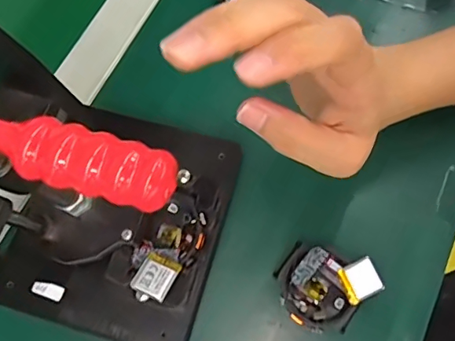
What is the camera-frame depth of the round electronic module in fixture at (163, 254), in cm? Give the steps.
Edge pixels: (204, 211), (136, 299)
Actual size across the line of sight: about 6.7 cm
Size in pixels = sqrt((204 - 136)^2 + (299 - 211)^2) = 111 px
Focal length: about 480 px
Distance = focal length * actual size / size in pixels = 480 * 6.7 / 111 = 29.0 cm
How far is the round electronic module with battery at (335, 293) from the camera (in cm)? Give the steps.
Edge pixels: (279, 287), (384, 287)
Actual size across the line of sight: about 6.7 cm
Size in pixels = 384 - 279 = 105 px
Distance = focal length * actual size / size in pixels = 480 * 6.7 / 105 = 30.6 cm
